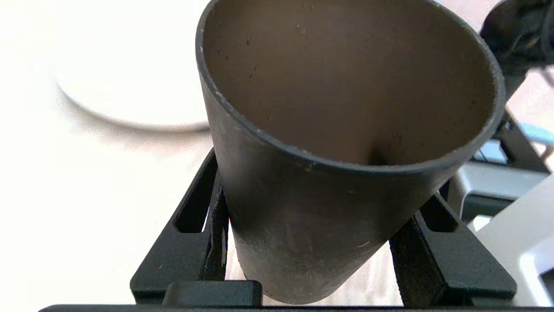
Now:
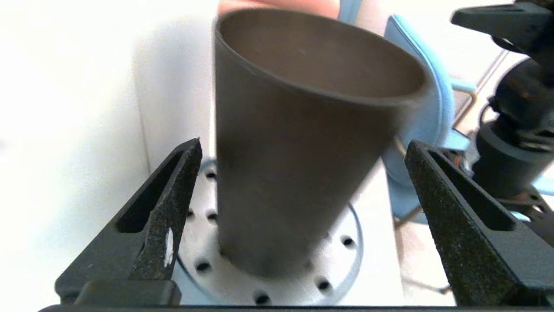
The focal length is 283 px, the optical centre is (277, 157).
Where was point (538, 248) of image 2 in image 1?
on the gripper
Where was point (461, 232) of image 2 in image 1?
on the gripper
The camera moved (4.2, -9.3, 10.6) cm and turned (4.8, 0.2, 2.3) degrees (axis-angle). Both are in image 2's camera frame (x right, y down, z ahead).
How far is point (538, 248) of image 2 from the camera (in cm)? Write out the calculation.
In image 1: it moves with the camera, so can't triangulate
Depth by eye ≈ 7.5 cm
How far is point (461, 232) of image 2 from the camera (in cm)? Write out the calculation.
In image 1: it moves with the camera, so can't triangulate
Depth by eye ≈ 8.9 cm
